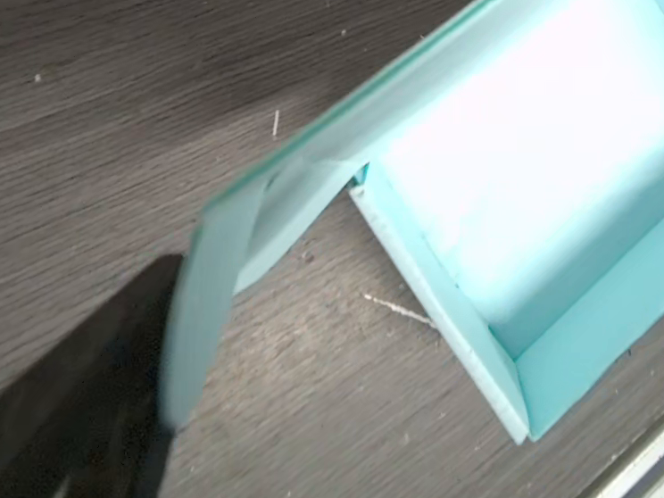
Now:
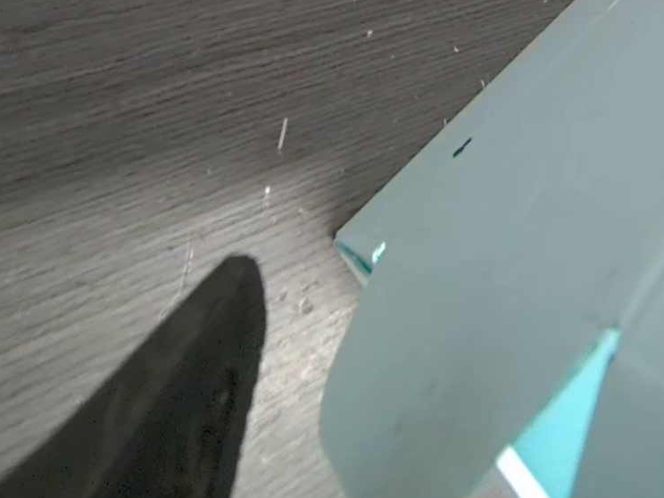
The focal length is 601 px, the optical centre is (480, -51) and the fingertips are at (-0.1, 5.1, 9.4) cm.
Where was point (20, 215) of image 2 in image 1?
[74, 205]
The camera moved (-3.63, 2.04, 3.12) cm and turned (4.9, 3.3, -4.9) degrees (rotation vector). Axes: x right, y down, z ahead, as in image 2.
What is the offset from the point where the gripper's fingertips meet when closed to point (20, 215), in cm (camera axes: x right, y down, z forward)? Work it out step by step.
Same point in image 1: (74, 205)
Lens distortion: small
Corrected for the turn = (74, 205) rotated by (-4.9, -3.3, 4.9) degrees = (-21, 240)
Shift in x = -21 - 20 = -41 px
Pixels from centre = -21 - 480 = -501 px
Depth = (focal length * move right - pixels from centre * move ahead) / shift = (601 * (-3.63) - (-501) * 3.12) / (-41) = (-2181.63 - (-1563.12)) / (-41) = -618.51 / (-41) = 15.1 cm
Right of the camera ≈ -11.7 cm
Down from the camera ≈ 6.3 cm
From the fingertips = (right, down, depth) - fingertips = (-11.7, 6.3, 15.1) - (-0.1, 5.1, 9.4) = (-11.6, 1.2, 5.7) cm
Between the fingers? no
